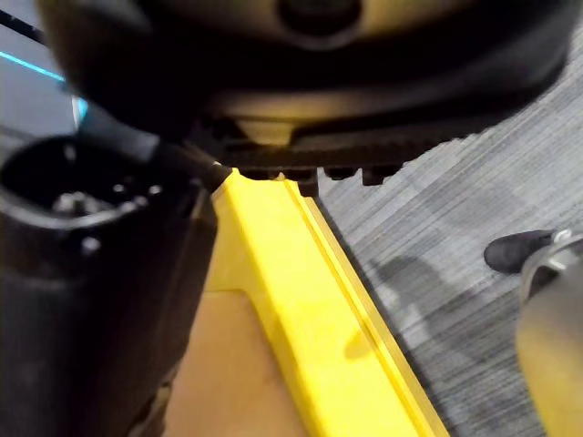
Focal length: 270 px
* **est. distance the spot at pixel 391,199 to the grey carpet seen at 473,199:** 16.2 centimeters
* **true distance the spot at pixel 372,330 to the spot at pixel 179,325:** 42.6 centimeters
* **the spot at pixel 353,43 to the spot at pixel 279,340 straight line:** 48.0 centimeters
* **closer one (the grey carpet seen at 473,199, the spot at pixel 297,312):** the spot at pixel 297,312
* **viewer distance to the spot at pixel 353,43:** 4.2 centimeters
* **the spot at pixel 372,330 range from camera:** 43.4 centimeters
